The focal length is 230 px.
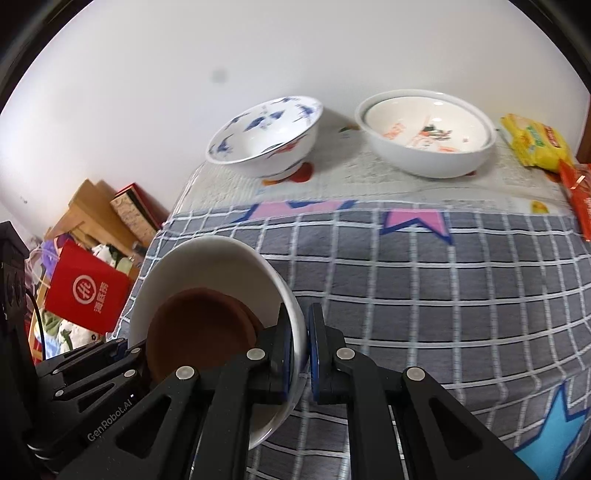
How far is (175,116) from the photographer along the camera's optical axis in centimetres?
36.6

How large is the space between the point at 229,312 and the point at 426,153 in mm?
225

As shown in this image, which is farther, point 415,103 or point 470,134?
point 415,103

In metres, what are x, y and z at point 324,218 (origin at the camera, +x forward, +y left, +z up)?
(0.240, -0.025, 0.035)

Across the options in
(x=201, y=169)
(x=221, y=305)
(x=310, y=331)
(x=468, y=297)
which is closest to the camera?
(x=310, y=331)

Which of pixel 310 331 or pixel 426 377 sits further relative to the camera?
pixel 310 331

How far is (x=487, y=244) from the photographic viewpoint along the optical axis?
181 mm

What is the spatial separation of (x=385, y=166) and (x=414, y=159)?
77 mm

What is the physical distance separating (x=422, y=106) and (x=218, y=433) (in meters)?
0.423

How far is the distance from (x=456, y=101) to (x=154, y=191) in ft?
2.491

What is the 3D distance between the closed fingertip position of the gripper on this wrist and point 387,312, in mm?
100

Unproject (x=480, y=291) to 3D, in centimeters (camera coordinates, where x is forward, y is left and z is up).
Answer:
(16.6, -17.2, -3.8)

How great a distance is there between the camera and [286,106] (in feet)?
1.076

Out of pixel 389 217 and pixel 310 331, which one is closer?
pixel 310 331

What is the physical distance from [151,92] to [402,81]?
1.570ft

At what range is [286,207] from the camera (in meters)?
0.278

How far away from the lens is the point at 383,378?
0.066 metres

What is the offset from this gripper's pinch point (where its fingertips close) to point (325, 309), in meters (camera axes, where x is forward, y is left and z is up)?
(0.078, -0.023, -0.017)

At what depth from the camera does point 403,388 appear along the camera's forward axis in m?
0.060

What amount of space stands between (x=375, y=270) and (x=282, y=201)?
0.509 feet

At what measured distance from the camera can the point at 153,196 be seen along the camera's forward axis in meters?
0.586

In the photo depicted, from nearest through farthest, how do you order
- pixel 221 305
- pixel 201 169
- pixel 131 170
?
pixel 221 305 → pixel 201 169 → pixel 131 170

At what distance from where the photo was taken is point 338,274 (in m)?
0.223

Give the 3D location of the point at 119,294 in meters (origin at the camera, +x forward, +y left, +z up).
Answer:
(0.548, 0.576, -0.137)

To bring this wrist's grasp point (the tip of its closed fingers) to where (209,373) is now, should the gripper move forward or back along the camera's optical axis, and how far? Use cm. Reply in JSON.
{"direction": "back", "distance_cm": 6.1}

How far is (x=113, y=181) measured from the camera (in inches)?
21.05

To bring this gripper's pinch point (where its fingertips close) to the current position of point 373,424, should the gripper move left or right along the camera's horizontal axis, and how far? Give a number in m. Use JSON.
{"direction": "right", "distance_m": 0.018}
